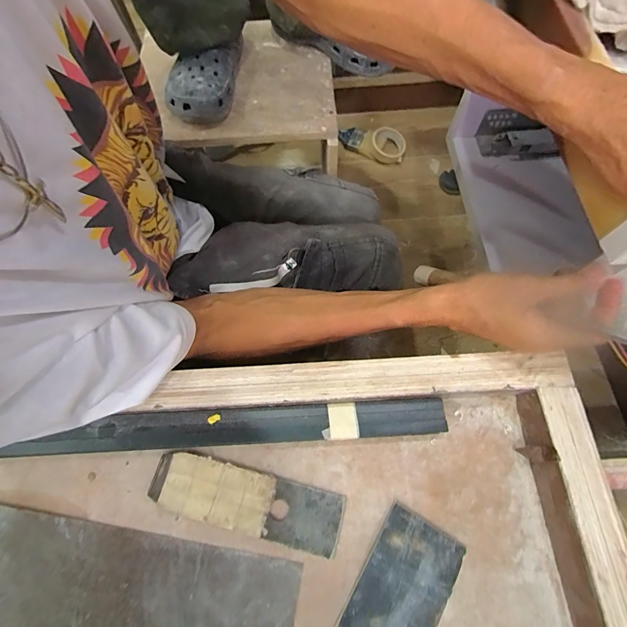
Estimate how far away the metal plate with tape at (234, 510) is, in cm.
31.1
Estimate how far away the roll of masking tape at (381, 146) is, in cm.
92.5
